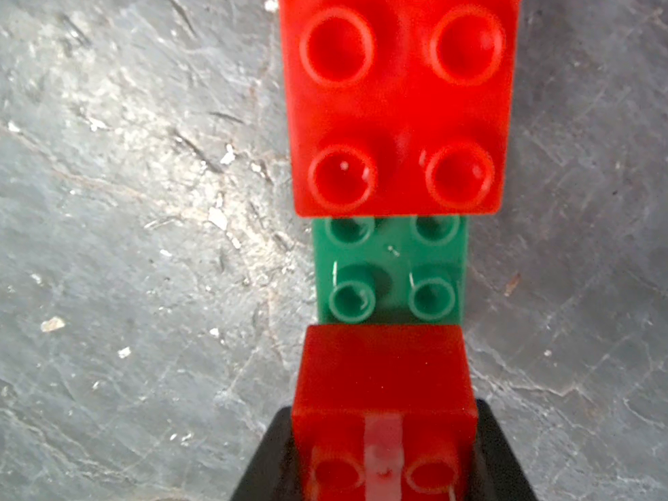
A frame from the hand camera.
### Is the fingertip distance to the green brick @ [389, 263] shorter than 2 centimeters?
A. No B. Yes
A

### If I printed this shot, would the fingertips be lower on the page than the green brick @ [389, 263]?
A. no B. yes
B

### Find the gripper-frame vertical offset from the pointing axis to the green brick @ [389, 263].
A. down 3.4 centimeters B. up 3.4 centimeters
B

